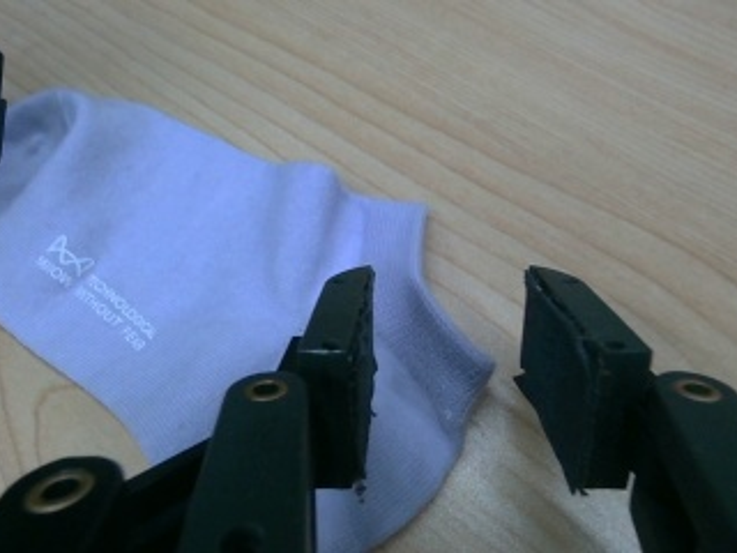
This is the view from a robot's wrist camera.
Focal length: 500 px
Between the sock at [185, 266] and the spot at [581, 254], what's the distance? A rough figure will do.
I get 0.11 metres.

How far away from the viewer does the sock at [185, 266] sit? A rough figure will do.
0.14 metres or so.

Can you tell how far the spot at [293, 376] is from the camera? A rough figure will do.
Close to 0.07 metres.

